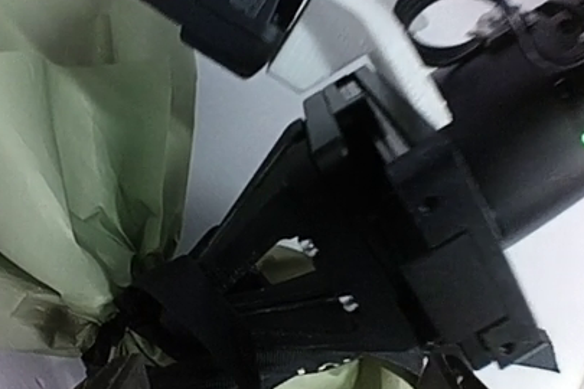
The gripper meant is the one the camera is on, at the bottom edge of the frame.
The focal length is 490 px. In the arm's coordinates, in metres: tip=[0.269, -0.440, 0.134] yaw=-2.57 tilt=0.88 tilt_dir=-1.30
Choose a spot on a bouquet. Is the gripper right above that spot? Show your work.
Bouquet: at (0, 111)
Going straight down, the gripper lands at: (196, 344)
Gap right in the picture ≈ -0.082 m
Gap up in the picture ≈ 0.072 m
Picture right, in the arm's axes = (cos(yaw), sin(yaw)) = (cos(-2.57), sin(-2.57)) = (-0.841, -0.541)
Picture up, in the arm's axes = (-sin(yaw), cos(yaw)) = (0.541, -0.841)
Move = gap right · picture right + gap up · picture up = -0.082 · (-0.841, -0.541) + 0.072 · (0.541, -0.841) = (0.108, -0.016) m
New position = tip + move = (0.269, -0.440) + (0.108, -0.016) = (0.377, -0.456) m
Distance to move = √(0.108² + (-0.016)²) = 0.109 m
Lined up (within 0.02 m)? 0.109 ≥ 0.02, so no
